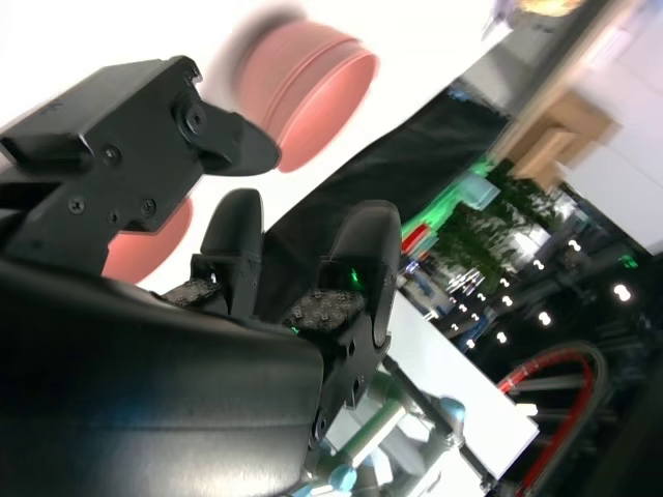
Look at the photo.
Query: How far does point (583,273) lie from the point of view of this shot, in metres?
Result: It's 4.38 metres away.
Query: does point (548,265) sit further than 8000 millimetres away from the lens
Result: no
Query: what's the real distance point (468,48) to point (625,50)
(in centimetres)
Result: Around 159 centimetres, point to point.
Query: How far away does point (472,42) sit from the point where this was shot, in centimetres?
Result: Roughly 68 centimetres from the viewpoint.
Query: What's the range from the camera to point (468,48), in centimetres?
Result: That's 69 centimetres.
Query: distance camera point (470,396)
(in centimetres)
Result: 201 centimetres from the camera.
